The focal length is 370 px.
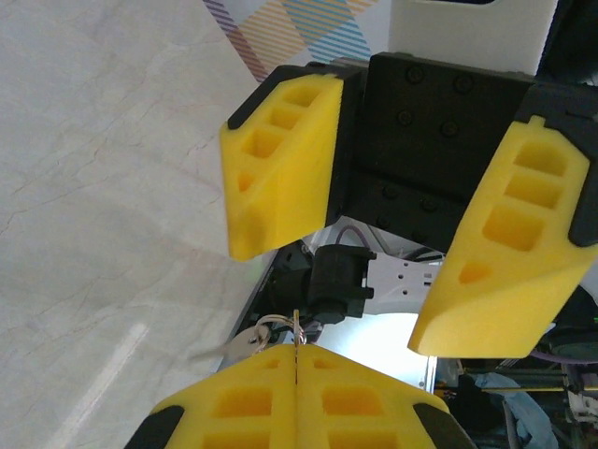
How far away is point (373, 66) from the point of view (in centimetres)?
13.0

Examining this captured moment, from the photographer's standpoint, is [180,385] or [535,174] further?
[180,385]

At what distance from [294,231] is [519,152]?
69 millimetres

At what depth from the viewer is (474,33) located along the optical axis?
0.390ft

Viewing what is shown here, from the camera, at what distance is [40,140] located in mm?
329

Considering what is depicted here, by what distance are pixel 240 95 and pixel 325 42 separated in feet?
0.54

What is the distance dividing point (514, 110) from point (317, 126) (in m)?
0.06

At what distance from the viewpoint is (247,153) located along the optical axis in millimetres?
107

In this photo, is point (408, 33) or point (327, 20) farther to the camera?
point (327, 20)

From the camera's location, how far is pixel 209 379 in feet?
0.23

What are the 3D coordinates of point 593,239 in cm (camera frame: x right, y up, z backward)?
(6.0, -0.3, -7.2)

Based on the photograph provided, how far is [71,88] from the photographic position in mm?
360

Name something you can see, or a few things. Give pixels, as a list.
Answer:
- thin metal key (297,327)

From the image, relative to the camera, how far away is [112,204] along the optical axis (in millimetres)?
369

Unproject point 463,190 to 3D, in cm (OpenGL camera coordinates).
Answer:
(6.2, 1.3, -13.3)

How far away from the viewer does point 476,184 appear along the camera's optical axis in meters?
0.13

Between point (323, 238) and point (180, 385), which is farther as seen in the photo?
point (323, 238)
